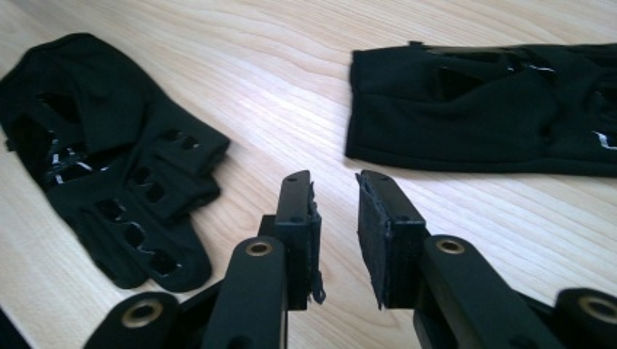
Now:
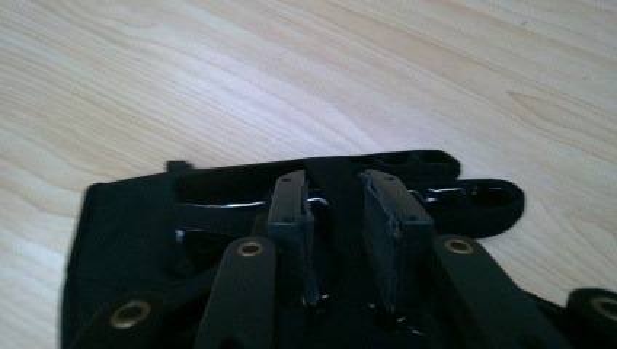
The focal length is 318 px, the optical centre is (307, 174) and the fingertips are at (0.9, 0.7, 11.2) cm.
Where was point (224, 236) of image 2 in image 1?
[471, 77]
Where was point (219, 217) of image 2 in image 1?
[468, 62]
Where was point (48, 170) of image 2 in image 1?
[308, 48]
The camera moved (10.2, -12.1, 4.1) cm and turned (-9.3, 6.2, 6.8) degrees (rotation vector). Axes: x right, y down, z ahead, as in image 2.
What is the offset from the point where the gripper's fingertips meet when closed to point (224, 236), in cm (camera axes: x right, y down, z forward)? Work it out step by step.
Match in image 1: (471, 77)
Lens distortion: small
Without the rotation = (471, 77) rotated by (9.3, -6.2, -6.8) degrees = (423, 6)
Parallax in y = 6 - 236 = -230 px
Pixels from centre = 6 - 174 = -168 px
Depth = (focal length · move down - pixels from centre · move ahead) / parallax = (318 · (-12.1) - (-168) · 4.1) / (-230) = (-3847.8 - (-688.8)) / (-230) = -3159 / (-230) = 13.7 cm
Right of the camera = (x - centre x) · depth / focal length = (224 - 307) · 13.7 / 318 = -3.6 cm
Down from the camera = (y - centre y) · depth / focal length = (236 - 174) · 13.7 / 318 = 2.7 cm
Offset = (right, down, depth) - fingertips = (-3.6, 2.7, 13.7) - (0.9, 0.7, 11.2) = (-4.5, 2.0, 2.5) cm
Between the fingers? no
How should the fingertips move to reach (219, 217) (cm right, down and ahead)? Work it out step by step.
Match in image 1: (468, 62)
Lens distortion: small
Without the rotation = (468, 62) rotated by (9.3, -6.2, -6.8) degrees = (420, -10)
Parallax in y = -10 - 217 = -227 px
Pixels from centre = -10 - 174 = -184 px
Depth = (focal length · move down - pixels from centre · move ahead) / parallax = (318 · (-12.1) - (-184) · 4.1) / (-227) = (-3847.8 - (-754.4)) / (-227) = -3093.4 / (-227) = 13.6 cm
Right of the camera = (x - centre x) · depth / focal length = (219 - 307) · 13.6 / 318 = -3.8 cm
Down from the camera = (y - centre y) · depth / focal length = (217 - 174) · 13.6 / 318 = 1.8 cm
Offset = (right, down, depth) - fingertips = (-3.8, 1.8, 13.6) - (0.9, 0.7, 11.2) = (-4.7, 1.1, 2.4) cm
Between the fingers? no
